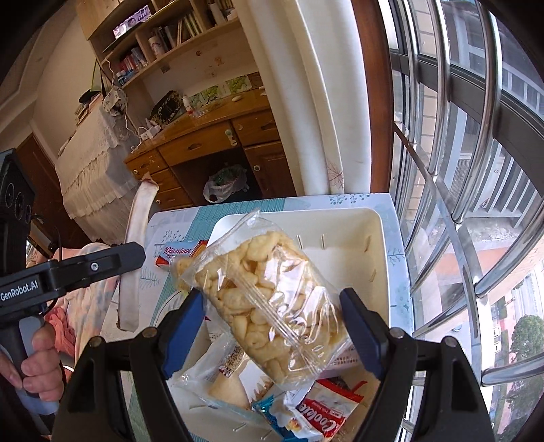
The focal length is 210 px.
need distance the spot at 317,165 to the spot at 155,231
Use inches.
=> 18.1 inches.
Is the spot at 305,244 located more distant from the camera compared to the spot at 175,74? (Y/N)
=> N.
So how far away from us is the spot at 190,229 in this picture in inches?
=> 18.9 inches.
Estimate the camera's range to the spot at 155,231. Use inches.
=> 20.7 inches.
